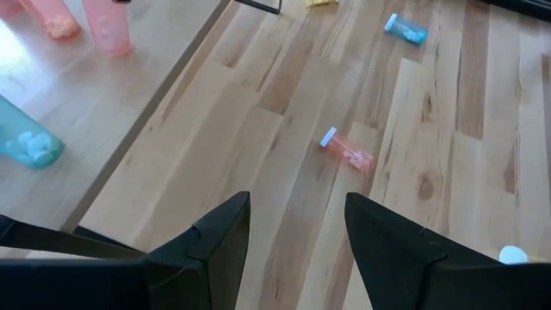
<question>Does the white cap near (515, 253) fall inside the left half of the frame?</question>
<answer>No</answer>
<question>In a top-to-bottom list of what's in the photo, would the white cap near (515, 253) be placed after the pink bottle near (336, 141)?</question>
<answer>Yes</answer>
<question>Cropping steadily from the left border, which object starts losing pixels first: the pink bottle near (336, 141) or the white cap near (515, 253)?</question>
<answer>The pink bottle</answer>
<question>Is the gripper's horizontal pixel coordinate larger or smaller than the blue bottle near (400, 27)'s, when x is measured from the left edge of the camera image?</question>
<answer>Smaller</answer>
